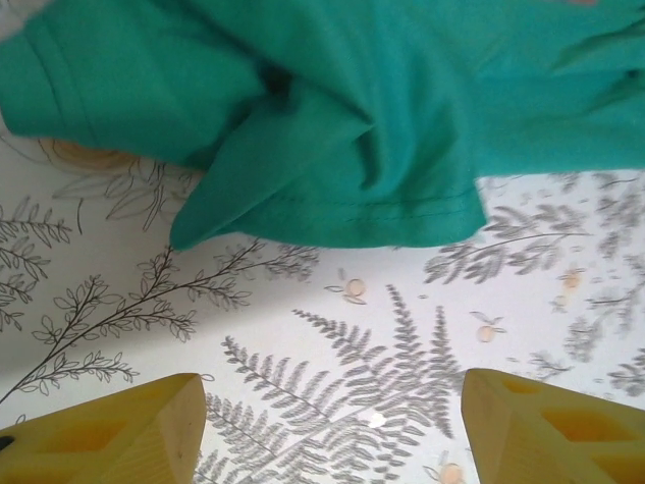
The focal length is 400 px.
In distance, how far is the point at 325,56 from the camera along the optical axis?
0.402ft

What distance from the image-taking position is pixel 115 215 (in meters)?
0.139

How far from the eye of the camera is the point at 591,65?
210 mm

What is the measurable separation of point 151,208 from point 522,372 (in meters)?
0.188

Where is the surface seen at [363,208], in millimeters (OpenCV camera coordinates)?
(16, -13, 158)

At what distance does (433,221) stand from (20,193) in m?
0.148

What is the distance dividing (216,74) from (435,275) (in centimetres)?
12.3

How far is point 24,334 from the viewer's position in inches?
5.05

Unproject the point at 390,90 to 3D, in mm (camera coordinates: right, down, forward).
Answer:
(25, -56, 146)

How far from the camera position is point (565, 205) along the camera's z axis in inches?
8.34

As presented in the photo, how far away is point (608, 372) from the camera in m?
0.218

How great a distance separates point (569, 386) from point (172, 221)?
0.214 m

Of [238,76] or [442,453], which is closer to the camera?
[238,76]

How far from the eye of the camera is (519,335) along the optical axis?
0.648 feet

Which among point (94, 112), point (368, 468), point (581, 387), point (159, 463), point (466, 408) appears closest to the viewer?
point (159, 463)

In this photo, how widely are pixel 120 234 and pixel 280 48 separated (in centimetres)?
8.3

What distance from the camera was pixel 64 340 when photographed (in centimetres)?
13.2

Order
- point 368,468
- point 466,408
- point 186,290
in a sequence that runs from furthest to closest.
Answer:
point 368,468, point 186,290, point 466,408

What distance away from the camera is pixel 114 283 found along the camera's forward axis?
0.138 meters

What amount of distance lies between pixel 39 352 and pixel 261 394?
7.7 centimetres

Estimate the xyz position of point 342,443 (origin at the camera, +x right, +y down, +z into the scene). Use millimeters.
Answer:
(8, 84, 163)

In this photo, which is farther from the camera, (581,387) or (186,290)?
(581,387)

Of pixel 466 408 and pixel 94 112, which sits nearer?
pixel 466 408
